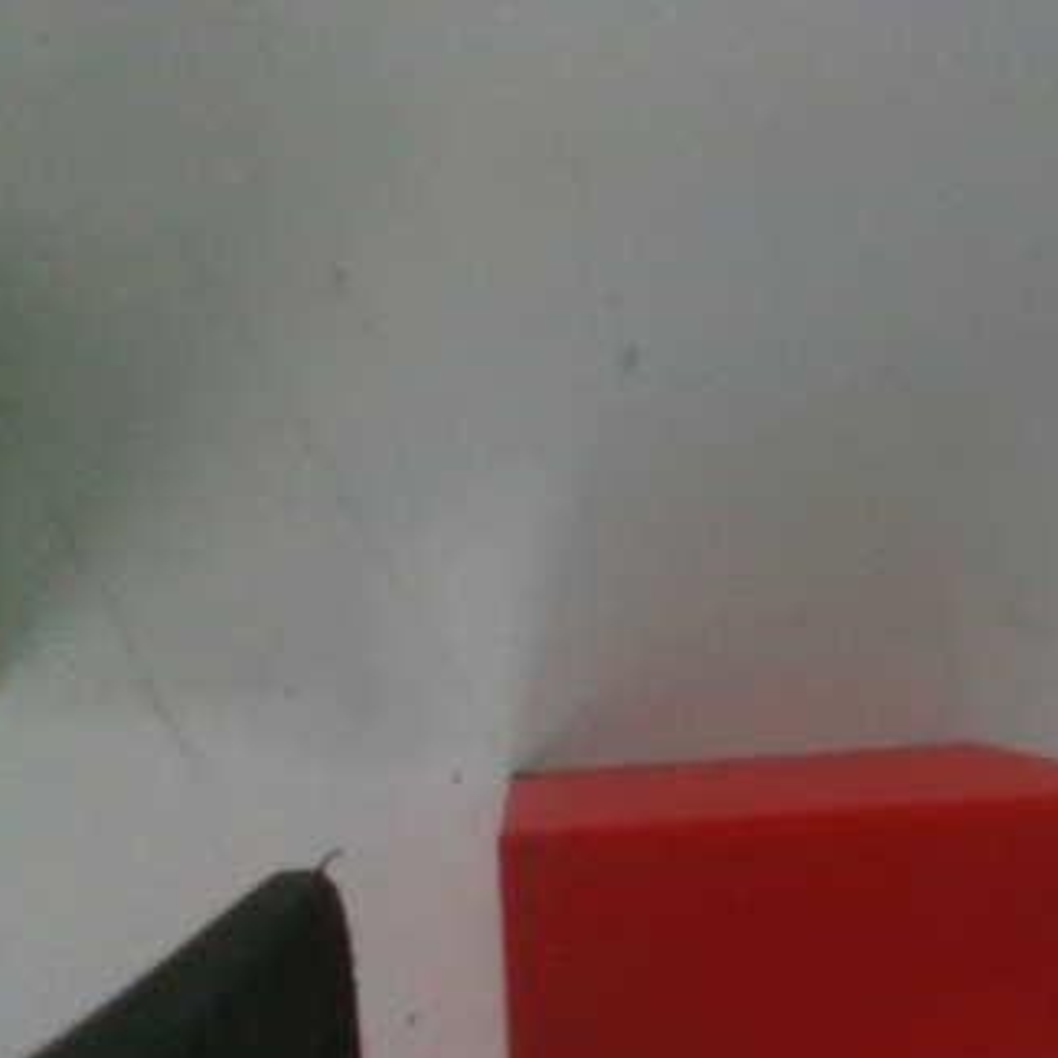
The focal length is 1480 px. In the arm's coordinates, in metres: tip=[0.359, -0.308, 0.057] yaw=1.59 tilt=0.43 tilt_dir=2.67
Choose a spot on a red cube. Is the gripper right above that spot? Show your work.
Red cube: pixel (837, 964)
Where the gripper would land: (802, 973)
Gap right in the image ≈ 0.000 m
Gap up in the image ≈ 0.003 m
Image right, in the arm's axes = (cos(yaw), sin(yaw)) = (cos(1.59), sin(1.59)) = (-0.019, 1.000)
Image up, in the arm's axes = (-sin(yaw), cos(yaw)) = (-1.000, -0.019)
Move = gap right * image right + gap up * image up = 0.000 * (-0.019, 1.000) + 0.003 * (-1.000, -0.019) = (-0.003, 0.000) m
Goal = tip + move = (0.359, -0.308) + (-0.003, 0.000) = (0.356, -0.308) m
Distance to move = sqrt((-0.003)^2 + 0.000^2) = 0.003 m
Lined up (within 0.02 m)? 0.003 < 0.02, so yes
